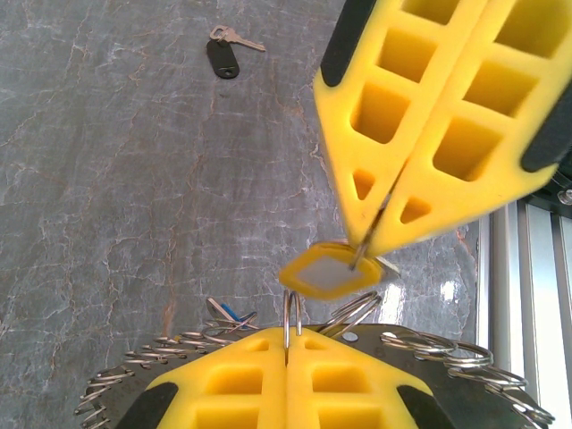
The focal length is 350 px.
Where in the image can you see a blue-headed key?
(229, 312)

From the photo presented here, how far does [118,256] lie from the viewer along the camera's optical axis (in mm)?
217

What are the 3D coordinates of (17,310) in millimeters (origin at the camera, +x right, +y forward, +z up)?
(-147, 193, -53)

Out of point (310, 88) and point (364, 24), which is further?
point (310, 88)

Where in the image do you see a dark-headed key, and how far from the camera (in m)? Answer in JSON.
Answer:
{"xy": [222, 57], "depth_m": 0.314}

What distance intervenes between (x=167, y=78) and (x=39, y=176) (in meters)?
0.127

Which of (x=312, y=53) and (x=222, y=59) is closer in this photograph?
(x=222, y=59)

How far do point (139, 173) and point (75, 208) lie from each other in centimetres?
4.7

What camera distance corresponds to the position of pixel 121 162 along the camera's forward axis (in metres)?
0.249

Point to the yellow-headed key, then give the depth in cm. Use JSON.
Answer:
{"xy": [327, 273], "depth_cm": 8.9}

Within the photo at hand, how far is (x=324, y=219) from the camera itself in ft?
0.835

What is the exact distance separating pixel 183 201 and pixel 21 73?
0.171 m

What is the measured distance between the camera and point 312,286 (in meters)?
0.095

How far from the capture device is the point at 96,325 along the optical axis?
196 mm

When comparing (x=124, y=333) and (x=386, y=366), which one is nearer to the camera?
(x=386, y=366)

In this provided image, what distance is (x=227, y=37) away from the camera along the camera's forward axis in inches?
12.96

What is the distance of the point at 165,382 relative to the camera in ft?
0.212

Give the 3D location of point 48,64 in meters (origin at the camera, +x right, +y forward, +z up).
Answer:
(-0.187, 0.280, 0.121)

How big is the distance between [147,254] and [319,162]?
0.474 feet

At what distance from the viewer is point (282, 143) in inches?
11.08
